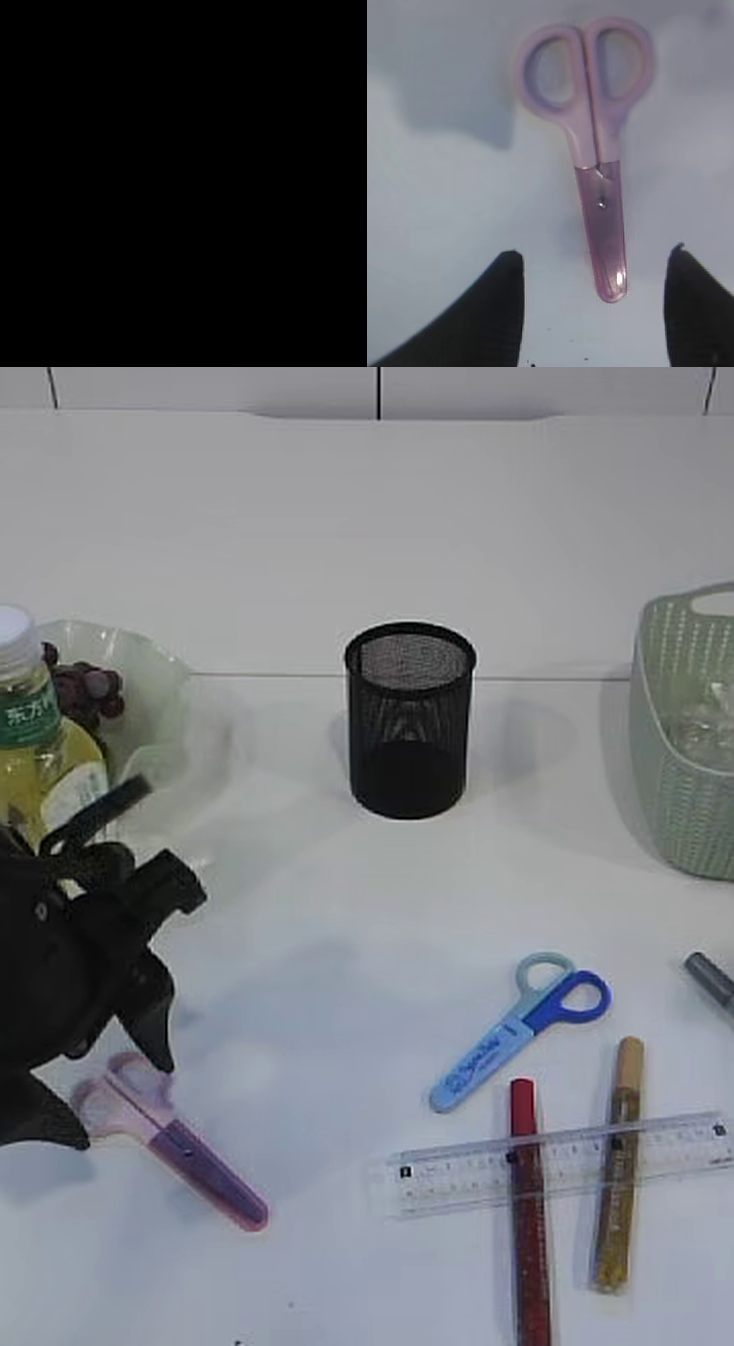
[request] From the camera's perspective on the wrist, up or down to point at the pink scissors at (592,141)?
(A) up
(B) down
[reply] A
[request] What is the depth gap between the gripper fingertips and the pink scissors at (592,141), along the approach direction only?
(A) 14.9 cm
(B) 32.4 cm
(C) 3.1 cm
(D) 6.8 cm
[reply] D
